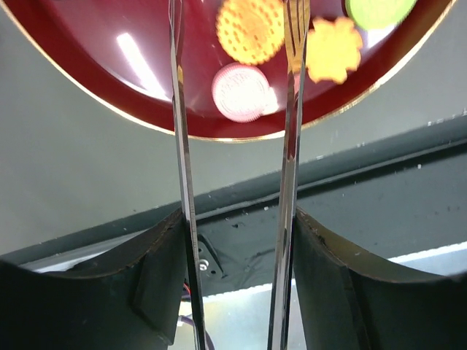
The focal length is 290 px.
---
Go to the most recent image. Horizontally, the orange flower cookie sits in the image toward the right.
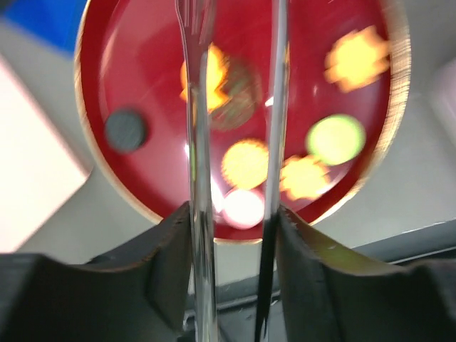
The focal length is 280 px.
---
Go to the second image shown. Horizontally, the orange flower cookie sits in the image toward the right.
